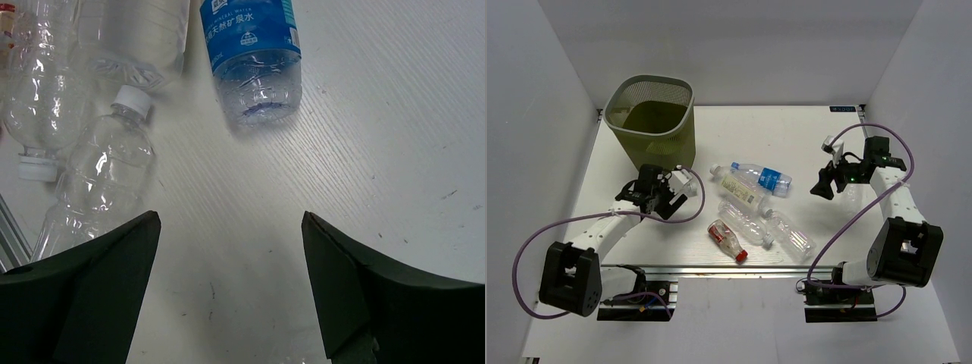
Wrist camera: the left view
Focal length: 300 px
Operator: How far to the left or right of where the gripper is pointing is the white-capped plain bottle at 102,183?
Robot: 12.2 centimeters to the left, approximately.
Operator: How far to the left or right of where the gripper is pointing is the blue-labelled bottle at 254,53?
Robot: 1.4 centimeters to the right, approximately.
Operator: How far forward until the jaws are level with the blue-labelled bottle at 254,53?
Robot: 14.4 centimeters ahead.
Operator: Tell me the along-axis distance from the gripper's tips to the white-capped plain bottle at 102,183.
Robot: Around 9.0 centimeters to go.
